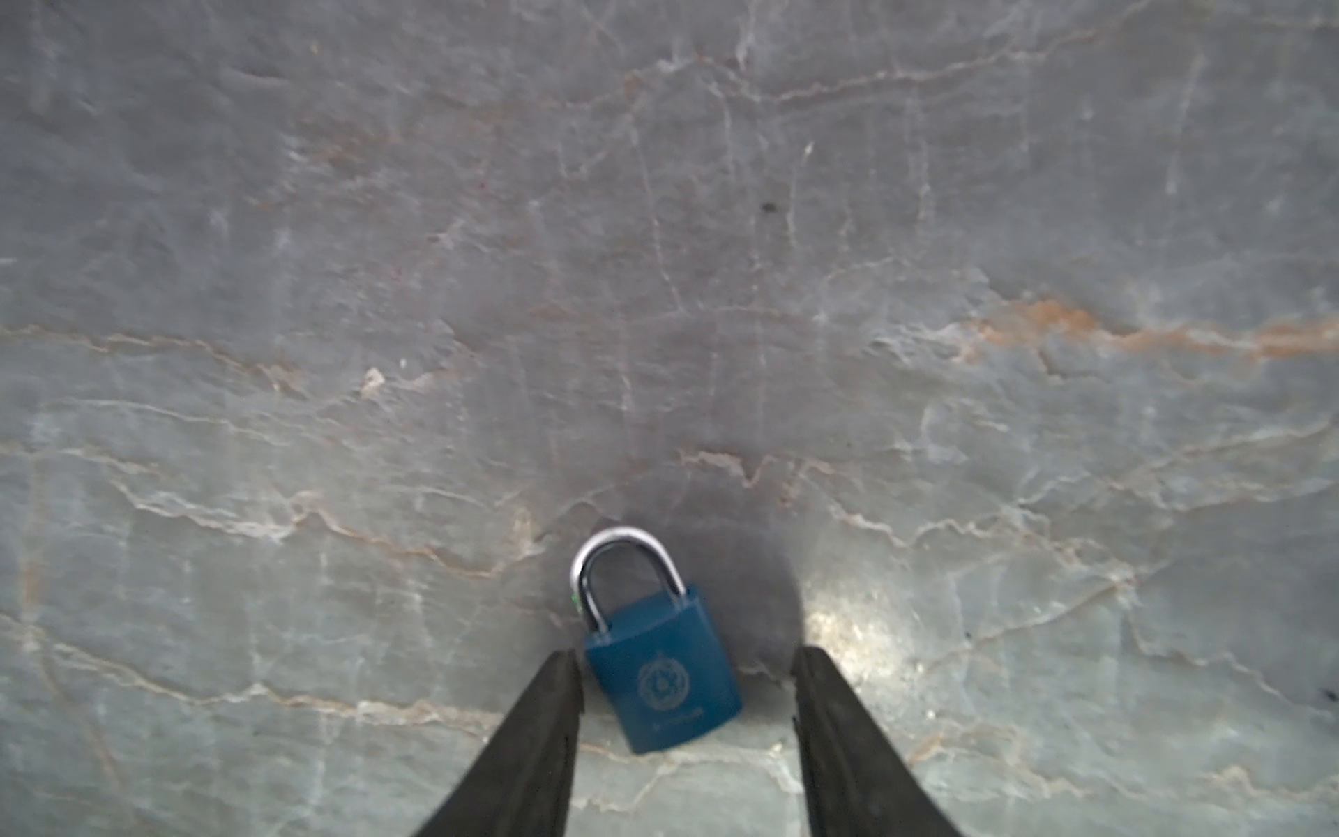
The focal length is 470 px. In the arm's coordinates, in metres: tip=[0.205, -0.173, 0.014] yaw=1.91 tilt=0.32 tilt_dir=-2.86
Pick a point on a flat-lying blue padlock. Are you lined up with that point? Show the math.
Flat-lying blue padlock: pixel (663, 684)
Spot straight below the gripper: (674, 684)
Gap right in the image ≈ -0.002 m
Gap up in the image ≈ 0.002 m
Image right, in the arm's axes = (cos(yaw), sin(yaw)) = (cos(1.91), sin(1.91)) = (-0.333, 0.943)
Image up, in the arm's axes = (-sin(yaw), cos(yaw)) = (-0.943, -0.333)
Move = gap right · image right + gap up · image up = -0.002 · (-0.333, 0.943) + 0.002 · (-0.943, -0.333) = (-0.001, -0.003) m
Goal = tip + move = (0.205, -0.173) + (-0.001, -0.003) = (0.204, -0.176) m
Length of the move = √((-0.001)² + (-0.003)²) = 0.003 m
Lined up (within 0.02 m)? 0.003 < 0.02, so yes
